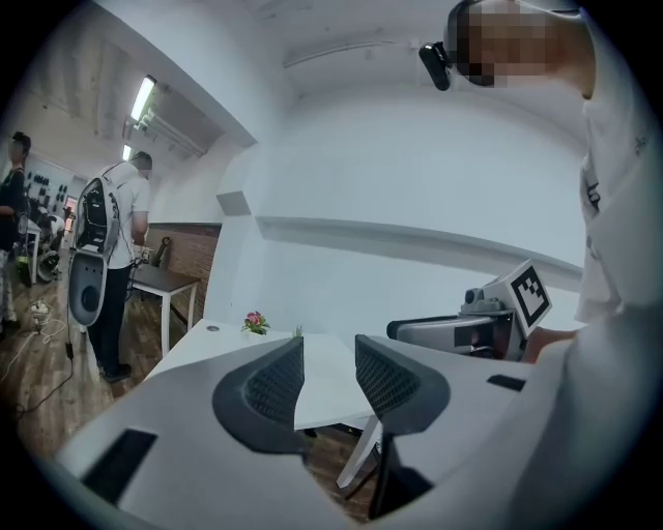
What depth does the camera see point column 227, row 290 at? 1.125 metres
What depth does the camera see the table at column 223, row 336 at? 0.599 metres
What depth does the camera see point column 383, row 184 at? 0.877 metres
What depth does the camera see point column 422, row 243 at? 0.889 metres
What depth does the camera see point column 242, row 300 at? 1.180 metres
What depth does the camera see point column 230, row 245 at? 1.192 metres
